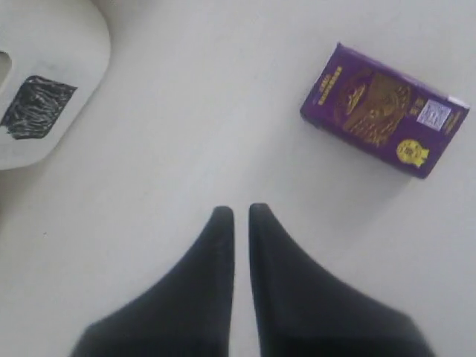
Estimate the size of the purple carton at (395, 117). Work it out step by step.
True span ~ 8.2 cm
Opposite edges: (318, 79), (448, 143)
Apparent span = sqrt((448 - 318)**2 + (143 - 79)**2) = 145 px
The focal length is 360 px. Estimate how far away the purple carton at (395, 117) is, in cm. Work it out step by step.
Depth = focal length * true span / apparent span = 360 * 8.2 / 145 = 20.4 cm
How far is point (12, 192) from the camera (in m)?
0.329
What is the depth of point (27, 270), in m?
0.084
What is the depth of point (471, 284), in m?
0.078
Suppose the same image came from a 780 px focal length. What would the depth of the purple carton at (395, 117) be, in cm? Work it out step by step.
Depth = focal length * true span / apparent span = 780 * 8.2 / 145 = 44.1 cm
